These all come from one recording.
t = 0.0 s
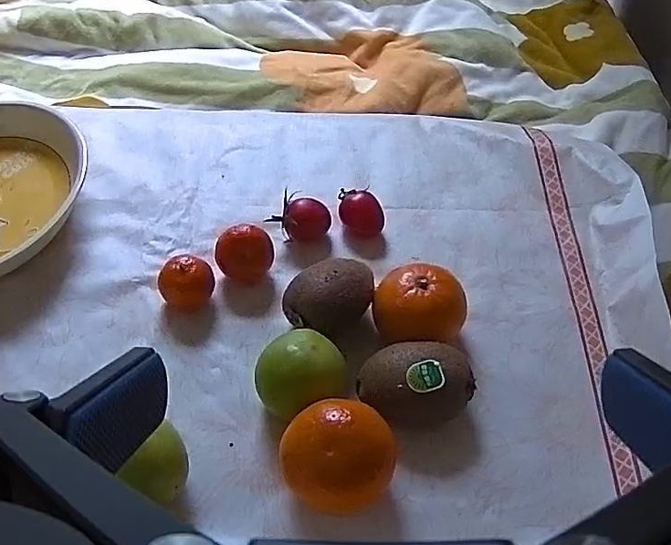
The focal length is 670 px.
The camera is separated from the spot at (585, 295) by 468 mm.
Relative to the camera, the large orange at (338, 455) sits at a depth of 339 mm.
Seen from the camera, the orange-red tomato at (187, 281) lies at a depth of 435 mm.
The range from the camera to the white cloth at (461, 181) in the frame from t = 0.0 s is 540 mm.
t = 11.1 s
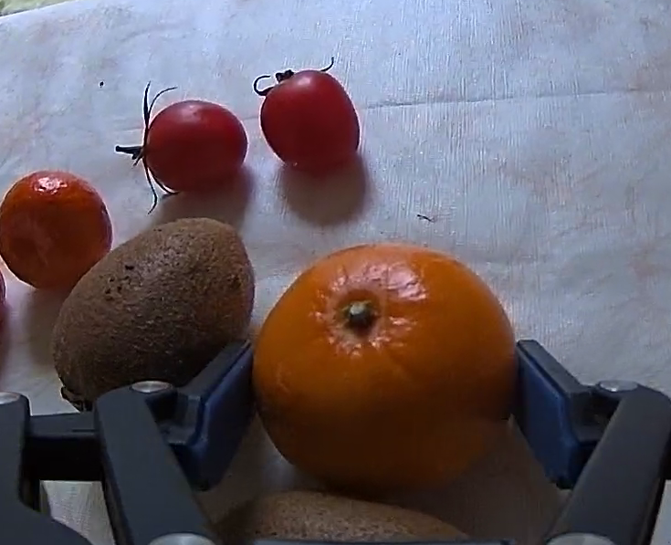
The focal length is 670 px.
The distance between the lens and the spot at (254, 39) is 272 mm.
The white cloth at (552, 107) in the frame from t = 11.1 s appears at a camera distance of 213 mm.
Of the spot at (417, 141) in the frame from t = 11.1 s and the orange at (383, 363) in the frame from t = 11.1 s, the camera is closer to the orange at (383, 363) in the frame from t = 11.1 s.
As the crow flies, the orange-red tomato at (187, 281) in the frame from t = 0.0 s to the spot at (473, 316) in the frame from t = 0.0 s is 191 mm.
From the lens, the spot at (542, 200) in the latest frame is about 194 mm away.
